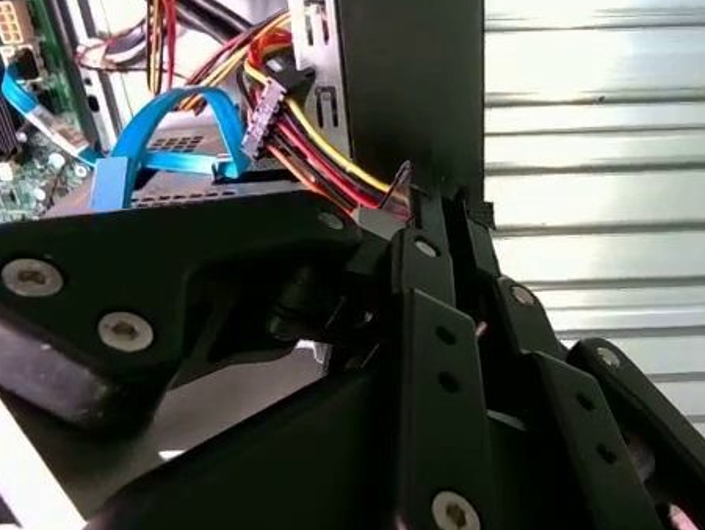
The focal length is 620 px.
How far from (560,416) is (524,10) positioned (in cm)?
28.7

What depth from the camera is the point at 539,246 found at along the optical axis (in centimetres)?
39.2

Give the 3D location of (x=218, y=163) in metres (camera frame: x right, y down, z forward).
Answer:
(-0.058, -0.044, 0.271)

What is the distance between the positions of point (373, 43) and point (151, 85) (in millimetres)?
149

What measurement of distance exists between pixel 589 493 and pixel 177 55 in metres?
0.30

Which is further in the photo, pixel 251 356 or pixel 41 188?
pixel 41 188

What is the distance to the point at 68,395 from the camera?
2.70 inches

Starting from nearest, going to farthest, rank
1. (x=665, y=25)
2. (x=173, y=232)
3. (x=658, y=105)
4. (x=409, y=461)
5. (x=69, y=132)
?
(x=409, y=461), (x=173, y=232), (x=69, y=132), (x=665, y=25), (x=658, y=105)

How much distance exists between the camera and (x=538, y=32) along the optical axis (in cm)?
32.5

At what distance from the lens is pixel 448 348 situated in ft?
0.29

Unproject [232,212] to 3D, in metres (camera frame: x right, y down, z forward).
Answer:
(-0.019, -0.009, 0.102)

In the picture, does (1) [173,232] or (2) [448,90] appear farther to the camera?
(2) [448,90]

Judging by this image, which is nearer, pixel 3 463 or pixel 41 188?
pixel 3 463

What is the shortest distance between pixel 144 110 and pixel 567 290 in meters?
0.32

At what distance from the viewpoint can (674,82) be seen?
1.103 ft

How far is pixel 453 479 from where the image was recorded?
6.8 cm

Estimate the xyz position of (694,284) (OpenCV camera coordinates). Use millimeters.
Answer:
(230, 13, 401)

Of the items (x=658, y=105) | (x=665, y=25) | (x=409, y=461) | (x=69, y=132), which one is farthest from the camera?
(x=658, y=105)

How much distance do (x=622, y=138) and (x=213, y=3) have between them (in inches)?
9.38

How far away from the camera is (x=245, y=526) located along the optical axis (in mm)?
62

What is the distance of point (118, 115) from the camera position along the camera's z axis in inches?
13.66

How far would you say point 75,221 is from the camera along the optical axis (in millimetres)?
84

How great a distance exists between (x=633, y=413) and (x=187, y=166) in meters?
0.22
